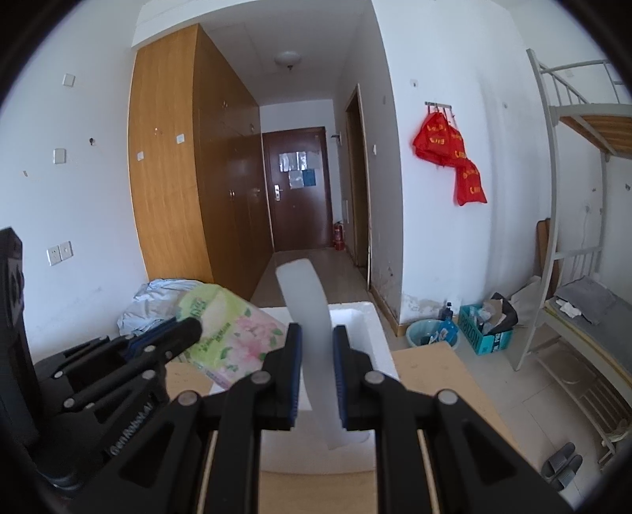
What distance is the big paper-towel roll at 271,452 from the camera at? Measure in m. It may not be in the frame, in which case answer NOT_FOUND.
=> NOT_FOUND
Can you tell how far the blue basin is from the camera? Measure in m. It may not be in the frame, in which case answer NOT_FOUND.
=> 1.42 m
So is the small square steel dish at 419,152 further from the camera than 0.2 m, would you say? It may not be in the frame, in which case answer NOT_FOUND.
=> NOT_FOUND
whats closer to the camera the surface at 363,414 or the box at 363,316
It may not be in the frame, in which case answer NOT_FOUND.
=> The surface at 363,414
Locate a white foam strip with one point. It may not be in the frame, in which case answer NOT_FOUND.
=> 313,312
In terms of distance to the camera, which is greater: the surface at 417,117 or the surface at 263,218?
=> The surface at 263,218
